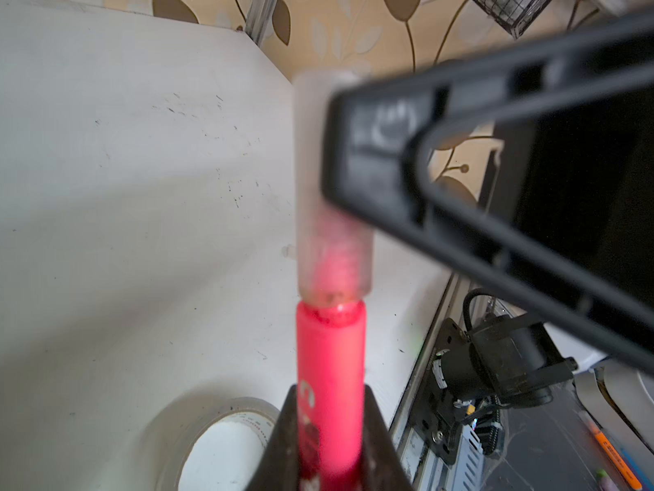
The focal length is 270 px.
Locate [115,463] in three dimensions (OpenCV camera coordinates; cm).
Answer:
(-14.8, 14.3, 19.4)

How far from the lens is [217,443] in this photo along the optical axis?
0.22m

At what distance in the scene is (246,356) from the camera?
27.5 centimetres

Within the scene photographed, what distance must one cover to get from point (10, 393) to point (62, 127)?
25.2 centimetres

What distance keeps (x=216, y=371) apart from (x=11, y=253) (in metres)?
0.19

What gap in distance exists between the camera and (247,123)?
47.3cm

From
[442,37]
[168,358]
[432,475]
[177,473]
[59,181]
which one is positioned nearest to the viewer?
[177,473]

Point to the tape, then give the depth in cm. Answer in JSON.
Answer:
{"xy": [222, 449], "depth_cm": 22.5}

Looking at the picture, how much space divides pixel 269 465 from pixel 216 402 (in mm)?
215

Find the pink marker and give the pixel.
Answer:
[331, 353]

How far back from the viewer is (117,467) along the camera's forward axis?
7.59 inches

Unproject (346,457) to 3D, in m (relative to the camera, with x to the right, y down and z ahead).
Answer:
(0.004, 0.045, 0.062)

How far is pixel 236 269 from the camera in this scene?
318mm

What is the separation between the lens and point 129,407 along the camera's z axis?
0.21 m

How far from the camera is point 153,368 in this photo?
0.761 ft

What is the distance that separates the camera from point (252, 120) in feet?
1.58

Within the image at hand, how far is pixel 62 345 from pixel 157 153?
0.22 m

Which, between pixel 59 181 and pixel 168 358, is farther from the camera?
pixel 59 181

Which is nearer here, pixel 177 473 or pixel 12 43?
pixel 177 473
